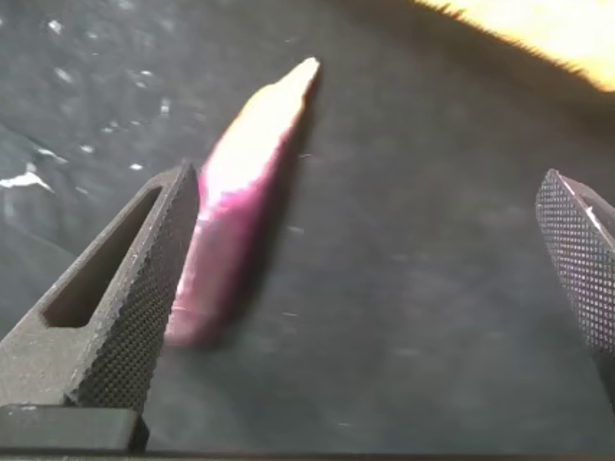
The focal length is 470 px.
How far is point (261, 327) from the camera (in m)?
0.281
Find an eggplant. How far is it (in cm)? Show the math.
Position in the image: (235, 202)
Edges: (176, 344), (273, 84)
Size in pixels = √((273 - 176)² + (344 - 84)²) = 278 px
Physical size ≈ 15.7 cm
Depth = focal length × physical size / size in pixels = 470 × 15.7 / 278 = 26.5 cm
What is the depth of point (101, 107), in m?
0.286
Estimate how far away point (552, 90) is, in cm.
24.0
